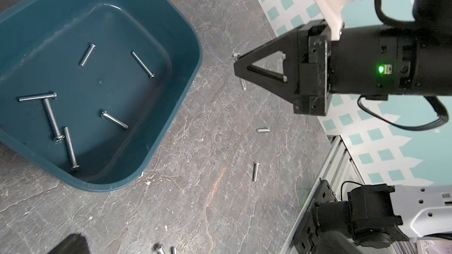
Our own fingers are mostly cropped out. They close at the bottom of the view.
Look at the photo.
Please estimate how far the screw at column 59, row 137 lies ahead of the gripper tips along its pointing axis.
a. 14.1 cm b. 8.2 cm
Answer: a
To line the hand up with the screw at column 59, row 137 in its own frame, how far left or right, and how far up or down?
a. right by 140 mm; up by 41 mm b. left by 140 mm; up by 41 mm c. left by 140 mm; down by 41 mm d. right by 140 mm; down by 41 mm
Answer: c
